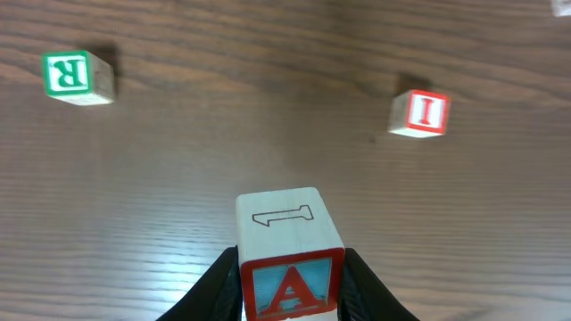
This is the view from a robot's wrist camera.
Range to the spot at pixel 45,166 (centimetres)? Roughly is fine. approximately 22 cm
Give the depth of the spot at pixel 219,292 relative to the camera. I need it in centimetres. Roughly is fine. approximately 7 cm
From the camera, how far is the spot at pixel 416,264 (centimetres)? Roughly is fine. approximately 24 cm
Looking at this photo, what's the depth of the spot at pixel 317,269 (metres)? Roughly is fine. approximately 0.08 m
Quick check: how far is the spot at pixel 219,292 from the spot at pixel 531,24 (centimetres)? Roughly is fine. approximately 33 cm
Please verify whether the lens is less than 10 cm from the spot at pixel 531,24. no
